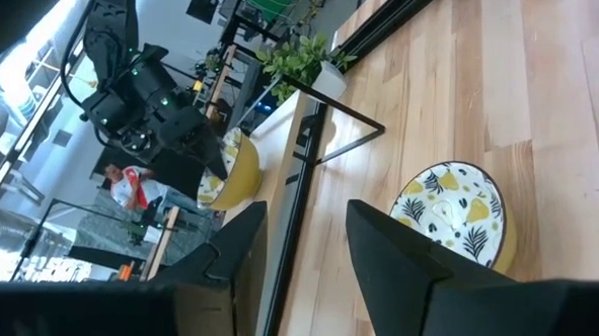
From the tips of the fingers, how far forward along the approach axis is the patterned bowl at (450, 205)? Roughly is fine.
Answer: 8 inches
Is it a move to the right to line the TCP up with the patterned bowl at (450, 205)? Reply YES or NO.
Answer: YES
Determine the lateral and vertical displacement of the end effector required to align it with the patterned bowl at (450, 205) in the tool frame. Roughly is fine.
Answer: 6 inches to the right and 4 inches down
